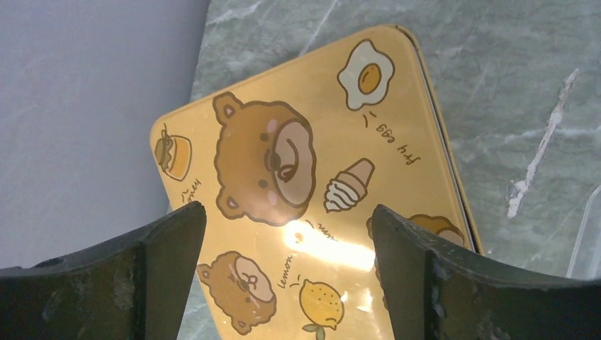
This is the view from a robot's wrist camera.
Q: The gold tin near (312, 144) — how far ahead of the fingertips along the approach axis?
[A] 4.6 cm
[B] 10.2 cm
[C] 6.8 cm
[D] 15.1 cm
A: A
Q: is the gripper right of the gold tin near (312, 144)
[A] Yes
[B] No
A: B
